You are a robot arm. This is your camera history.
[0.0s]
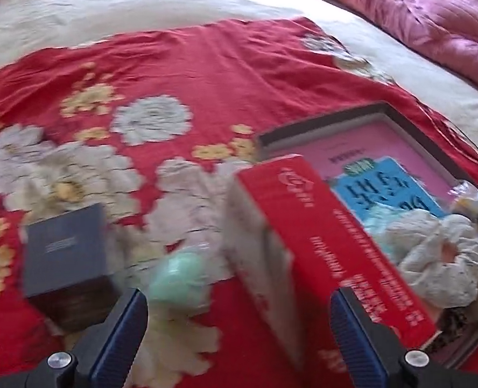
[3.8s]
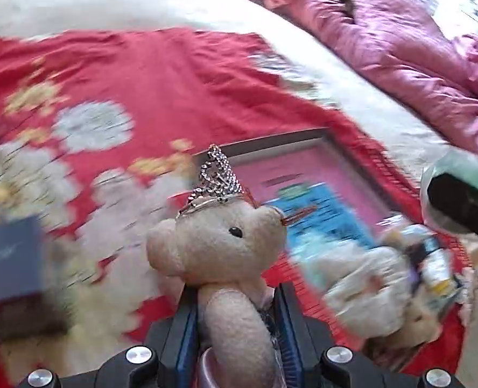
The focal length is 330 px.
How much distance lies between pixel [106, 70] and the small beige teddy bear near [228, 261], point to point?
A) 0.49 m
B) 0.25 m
A)
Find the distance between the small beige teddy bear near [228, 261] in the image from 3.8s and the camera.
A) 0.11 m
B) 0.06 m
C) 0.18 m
A)
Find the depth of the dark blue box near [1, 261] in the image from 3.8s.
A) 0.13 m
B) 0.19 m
B)
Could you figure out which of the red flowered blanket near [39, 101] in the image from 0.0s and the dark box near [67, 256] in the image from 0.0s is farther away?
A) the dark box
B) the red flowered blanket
B)
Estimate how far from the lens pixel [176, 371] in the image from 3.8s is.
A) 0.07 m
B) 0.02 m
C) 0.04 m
A)
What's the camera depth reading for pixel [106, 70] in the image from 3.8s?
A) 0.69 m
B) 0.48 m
B)
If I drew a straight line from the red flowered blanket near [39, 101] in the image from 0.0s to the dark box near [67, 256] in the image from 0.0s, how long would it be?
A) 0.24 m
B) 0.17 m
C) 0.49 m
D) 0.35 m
D)
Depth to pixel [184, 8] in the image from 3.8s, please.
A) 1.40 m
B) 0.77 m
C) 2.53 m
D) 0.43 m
B)
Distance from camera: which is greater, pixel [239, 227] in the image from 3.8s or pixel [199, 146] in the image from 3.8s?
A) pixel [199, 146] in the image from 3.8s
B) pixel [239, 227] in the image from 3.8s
A)
